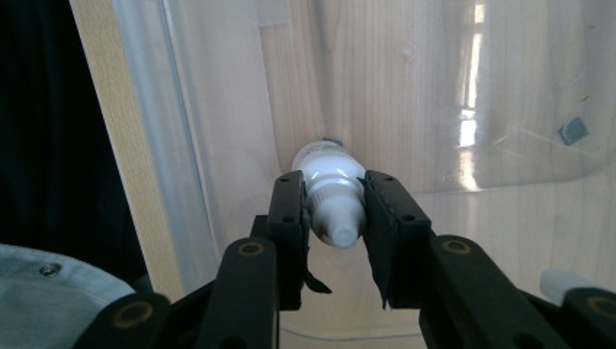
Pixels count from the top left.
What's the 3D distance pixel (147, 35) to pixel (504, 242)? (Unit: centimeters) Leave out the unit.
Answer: 21.6
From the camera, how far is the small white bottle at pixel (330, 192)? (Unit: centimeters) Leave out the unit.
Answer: 9.4
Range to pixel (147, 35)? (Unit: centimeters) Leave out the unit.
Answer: 15.1
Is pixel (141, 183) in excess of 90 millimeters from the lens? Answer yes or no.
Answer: Yes
